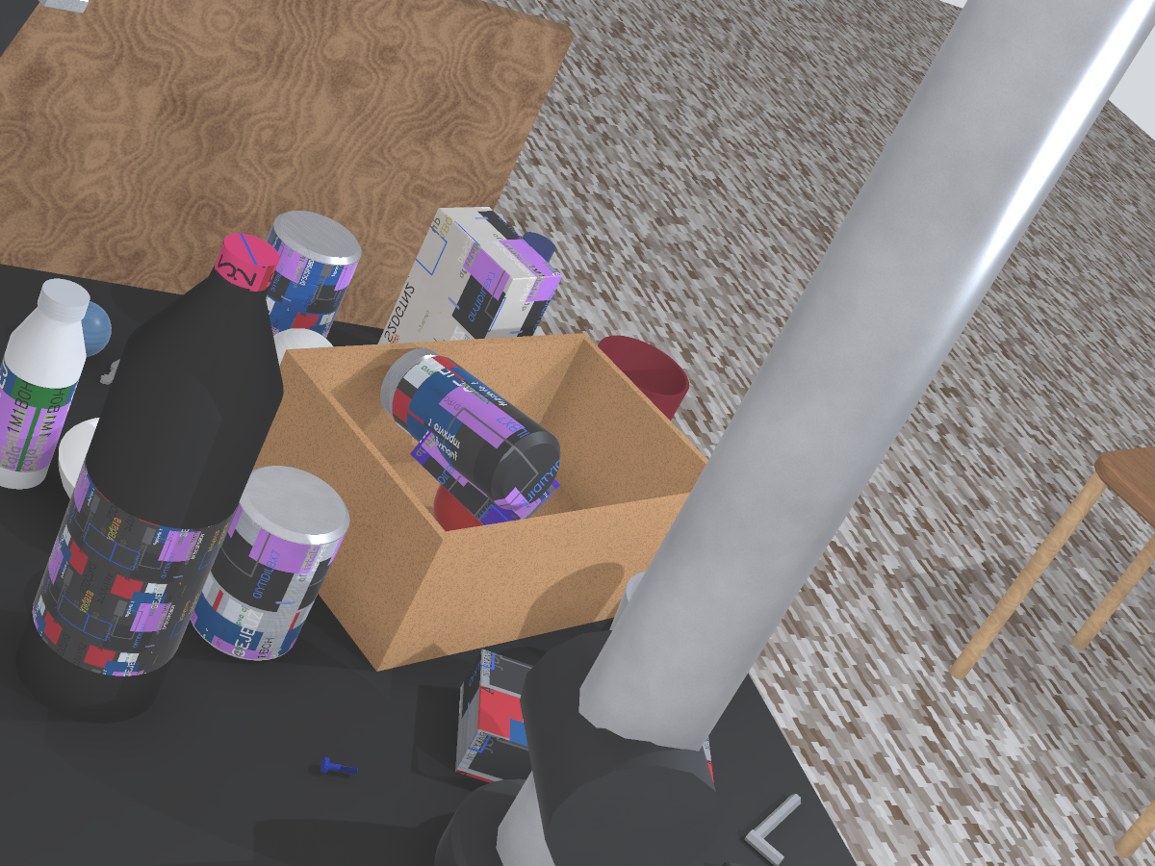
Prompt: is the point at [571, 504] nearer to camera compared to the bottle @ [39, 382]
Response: No

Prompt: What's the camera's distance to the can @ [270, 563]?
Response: About 1.06 m

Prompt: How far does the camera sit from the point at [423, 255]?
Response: About 1.40 m

